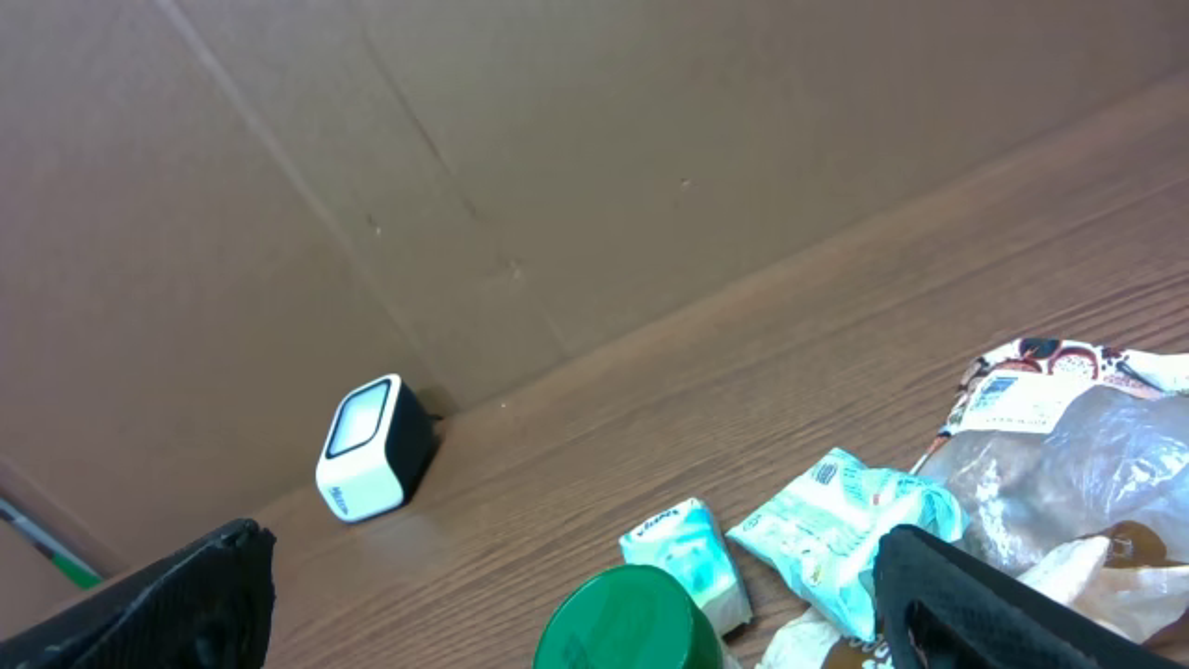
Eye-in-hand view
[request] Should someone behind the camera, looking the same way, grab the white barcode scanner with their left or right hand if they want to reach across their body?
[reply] Right
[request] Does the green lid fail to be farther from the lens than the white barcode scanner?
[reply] Yes
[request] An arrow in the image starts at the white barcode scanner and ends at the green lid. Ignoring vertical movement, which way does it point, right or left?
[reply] Right
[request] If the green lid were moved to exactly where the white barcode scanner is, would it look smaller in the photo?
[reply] Yes
